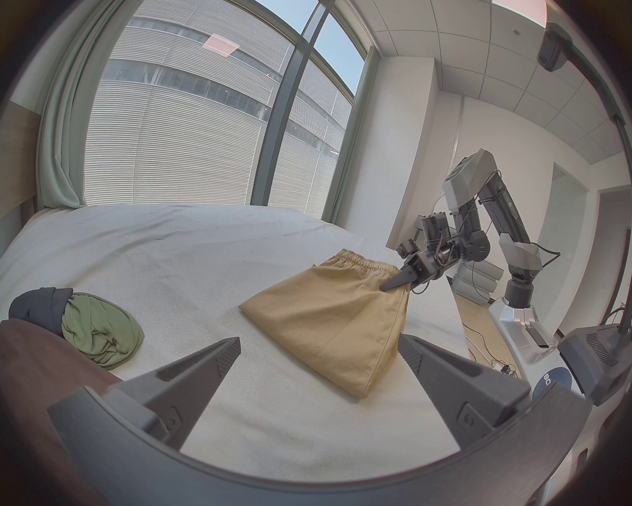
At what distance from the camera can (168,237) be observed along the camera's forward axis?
17.03 inches

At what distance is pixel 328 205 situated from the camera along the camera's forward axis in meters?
2.074

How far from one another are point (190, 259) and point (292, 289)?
0.924ft

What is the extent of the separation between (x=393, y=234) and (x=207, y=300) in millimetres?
2169

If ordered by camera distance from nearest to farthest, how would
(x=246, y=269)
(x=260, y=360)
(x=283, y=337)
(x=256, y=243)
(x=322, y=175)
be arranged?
(x=260, y=360) → (x=283, y=337) → (x=246, y=269) → (x=256, y=243) → (x=322, y=175)

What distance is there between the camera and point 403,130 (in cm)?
159.0

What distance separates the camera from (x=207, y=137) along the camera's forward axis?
911mm

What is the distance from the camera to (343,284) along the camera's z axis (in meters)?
0.328

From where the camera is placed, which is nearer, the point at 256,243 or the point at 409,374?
the point at 409,374

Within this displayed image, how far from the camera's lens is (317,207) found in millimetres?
2126

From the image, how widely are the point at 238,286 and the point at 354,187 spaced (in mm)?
2011

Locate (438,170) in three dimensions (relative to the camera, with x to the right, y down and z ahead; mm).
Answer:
(1794, -1219, 1999)

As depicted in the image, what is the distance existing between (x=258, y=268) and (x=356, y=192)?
6.224 ft

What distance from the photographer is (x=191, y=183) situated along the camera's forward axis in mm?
971

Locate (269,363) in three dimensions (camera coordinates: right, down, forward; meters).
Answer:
(-0.065, 0.153, 0.208)

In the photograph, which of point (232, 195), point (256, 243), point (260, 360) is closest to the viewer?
point (260, 360)

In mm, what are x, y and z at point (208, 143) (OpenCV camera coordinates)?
(-746, -770, 937)

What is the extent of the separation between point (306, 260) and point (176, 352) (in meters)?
0.444

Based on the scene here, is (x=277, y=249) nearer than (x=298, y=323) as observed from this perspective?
No

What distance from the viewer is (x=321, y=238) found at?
0.895 m

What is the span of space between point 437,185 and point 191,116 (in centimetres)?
288.4

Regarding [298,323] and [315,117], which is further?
[315,117]

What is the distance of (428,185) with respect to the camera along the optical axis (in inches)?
82.96
